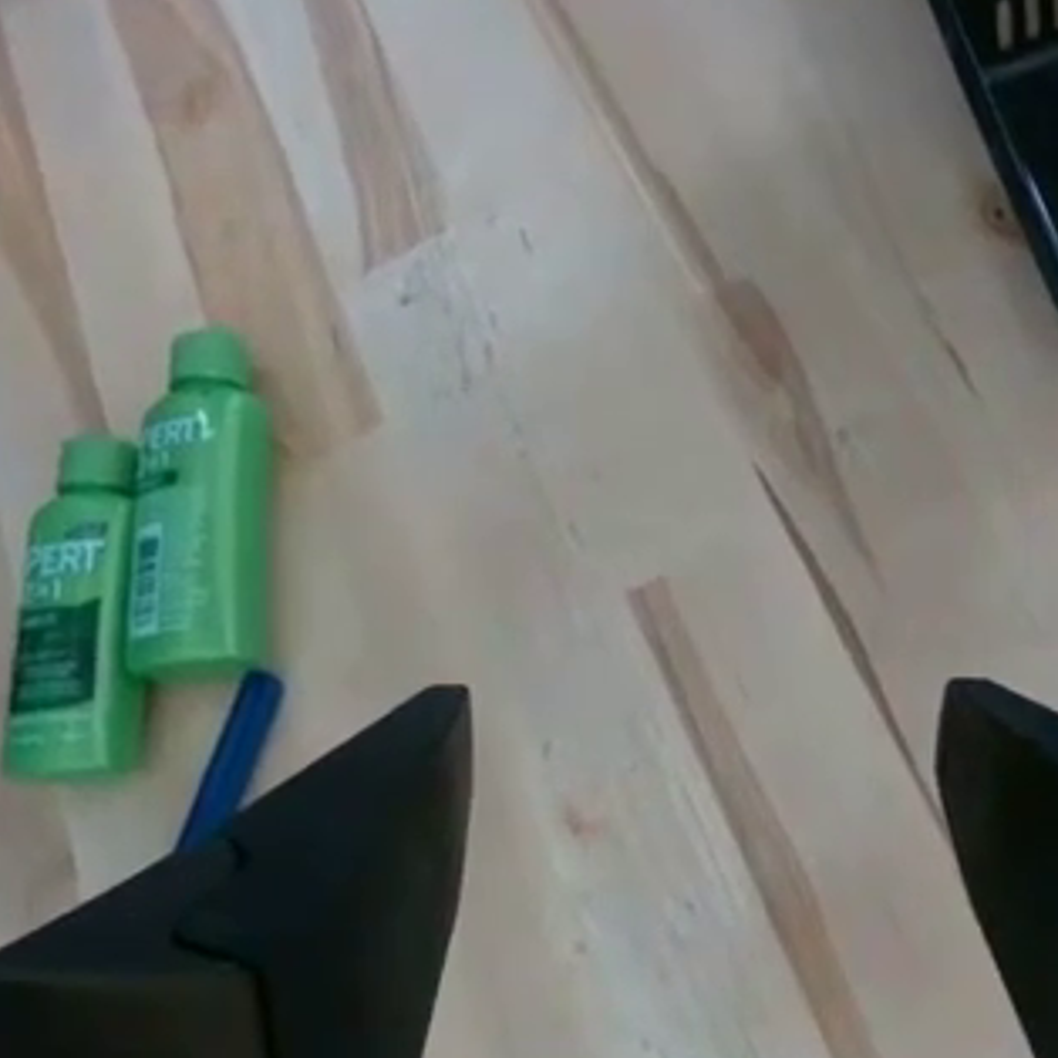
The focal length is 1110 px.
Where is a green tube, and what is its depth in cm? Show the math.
Pixel: (72, 692)
Edges: (68, 781), (106, 436)
Size in the image = sqrt((106 - 68)**2 + (781 - 436)**2) = 347 px
True size ~ 9.8 cm
Depth = focal length * true size / size in the image = 1110 * 9.8 / 347 = 31.3 cm
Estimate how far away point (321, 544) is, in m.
0.311
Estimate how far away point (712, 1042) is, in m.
0.247
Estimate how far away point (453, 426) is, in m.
0.308
